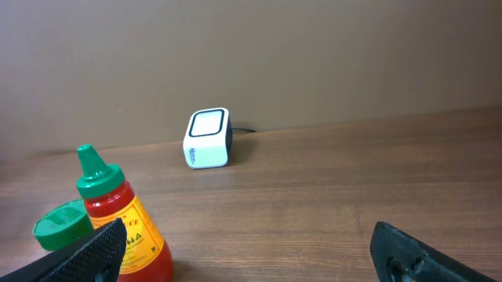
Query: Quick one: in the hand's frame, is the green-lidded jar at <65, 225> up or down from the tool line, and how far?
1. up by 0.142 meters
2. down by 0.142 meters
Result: 2. down by 0.142 meters
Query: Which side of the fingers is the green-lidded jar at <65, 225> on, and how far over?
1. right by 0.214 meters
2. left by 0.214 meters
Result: 2. left by 0.214 meters
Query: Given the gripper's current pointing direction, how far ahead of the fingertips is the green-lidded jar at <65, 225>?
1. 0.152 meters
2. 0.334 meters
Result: 1. 0.152 meters
